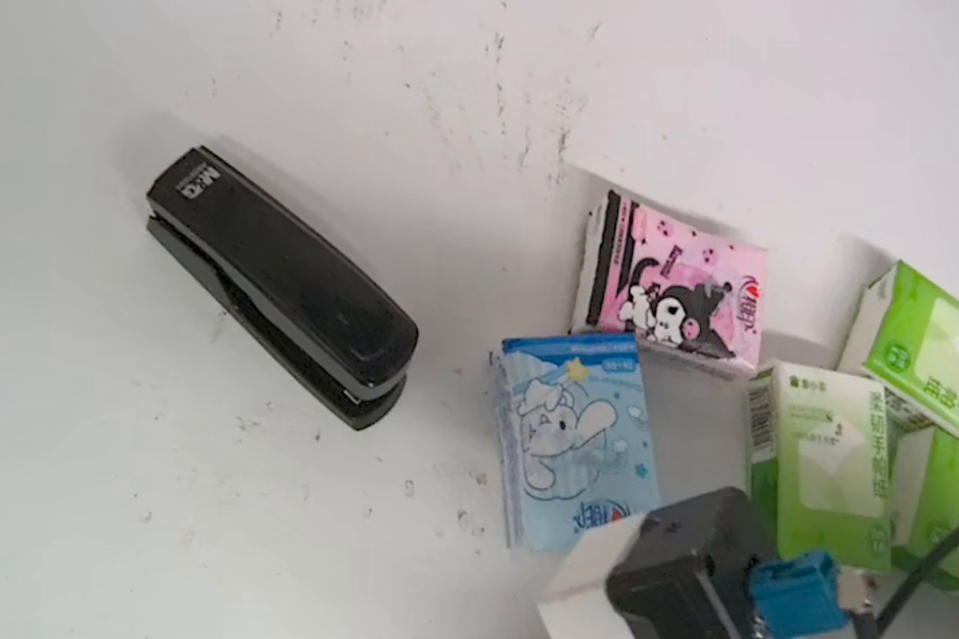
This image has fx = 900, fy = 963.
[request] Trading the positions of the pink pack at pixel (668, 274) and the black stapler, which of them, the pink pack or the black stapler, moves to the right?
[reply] The black stapler
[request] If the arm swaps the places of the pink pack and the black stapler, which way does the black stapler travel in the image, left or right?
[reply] Right
